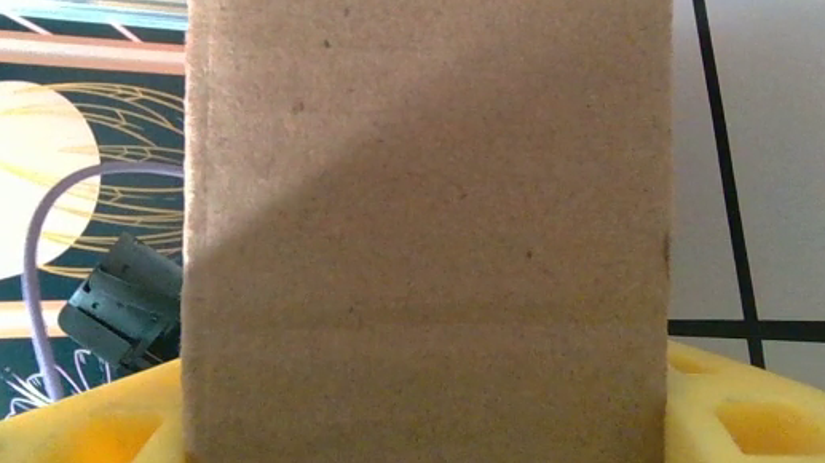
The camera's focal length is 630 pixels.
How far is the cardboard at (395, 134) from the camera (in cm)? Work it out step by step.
True span ≈ 5.1 cm
Opposite edges: (188, 131), (668, 139)
Span in the image = √((668 - 188)² + (139 - 131)²) = 480 px
Distance from the camera = focal length × true span / span in the image = 630 × 5.1 / 480 = 6.7 cm
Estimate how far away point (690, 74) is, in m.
0.157
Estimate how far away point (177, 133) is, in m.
0.867
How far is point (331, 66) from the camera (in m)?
0.065
